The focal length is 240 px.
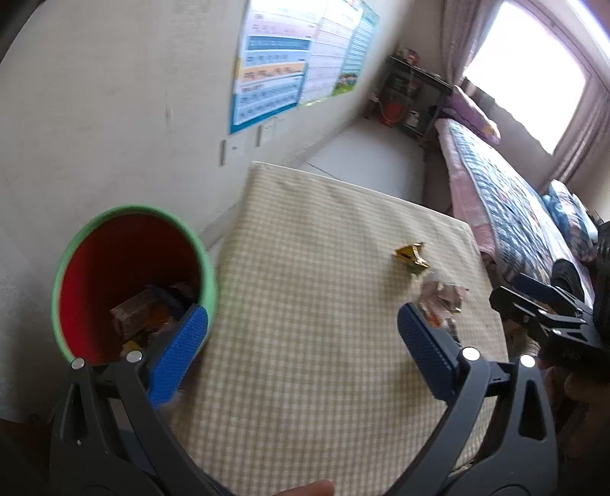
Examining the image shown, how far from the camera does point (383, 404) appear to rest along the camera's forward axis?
8.75 inches

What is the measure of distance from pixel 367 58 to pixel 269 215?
1507 millimetres

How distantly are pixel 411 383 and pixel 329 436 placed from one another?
0.429 feet

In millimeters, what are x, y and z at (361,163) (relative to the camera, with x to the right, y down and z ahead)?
(381, -499, 1449)

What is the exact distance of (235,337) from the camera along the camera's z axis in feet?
0.780

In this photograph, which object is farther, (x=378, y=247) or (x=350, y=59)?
(x=350, y=59)

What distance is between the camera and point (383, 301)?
317mm

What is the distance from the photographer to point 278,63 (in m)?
0.552

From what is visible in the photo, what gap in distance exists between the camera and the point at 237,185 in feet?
2.603

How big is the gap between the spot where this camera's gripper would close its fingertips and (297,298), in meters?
0.163

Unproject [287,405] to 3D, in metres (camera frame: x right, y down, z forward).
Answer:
(-0.017, 0.176, 0.204)

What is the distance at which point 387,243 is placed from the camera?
389 millimetres

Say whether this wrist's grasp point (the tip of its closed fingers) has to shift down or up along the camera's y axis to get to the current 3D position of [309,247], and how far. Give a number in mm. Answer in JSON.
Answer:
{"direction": "up", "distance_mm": 24}

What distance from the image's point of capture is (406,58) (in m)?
1.703

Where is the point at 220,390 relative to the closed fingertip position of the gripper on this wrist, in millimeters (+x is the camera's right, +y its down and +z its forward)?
(-87, 122, 66)

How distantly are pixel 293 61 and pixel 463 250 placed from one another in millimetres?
745

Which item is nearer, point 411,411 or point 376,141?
point 411,411

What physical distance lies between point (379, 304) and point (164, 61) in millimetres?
539

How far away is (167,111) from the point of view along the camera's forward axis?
0.356 meters

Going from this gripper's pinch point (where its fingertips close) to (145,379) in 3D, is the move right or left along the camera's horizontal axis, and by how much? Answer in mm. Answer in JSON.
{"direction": "left", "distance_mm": 54}

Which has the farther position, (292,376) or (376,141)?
(376,141)

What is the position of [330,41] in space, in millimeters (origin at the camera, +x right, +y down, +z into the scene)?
(110, -809, 696)

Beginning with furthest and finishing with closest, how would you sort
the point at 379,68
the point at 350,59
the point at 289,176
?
the point at 379,68, the point at 350,59, the point at 289,176

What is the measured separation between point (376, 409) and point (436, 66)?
2780 mm

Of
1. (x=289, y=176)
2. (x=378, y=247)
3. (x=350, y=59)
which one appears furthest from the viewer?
(x=350, y=59)

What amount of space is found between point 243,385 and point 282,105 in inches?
32.53

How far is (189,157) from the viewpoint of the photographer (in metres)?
0.496
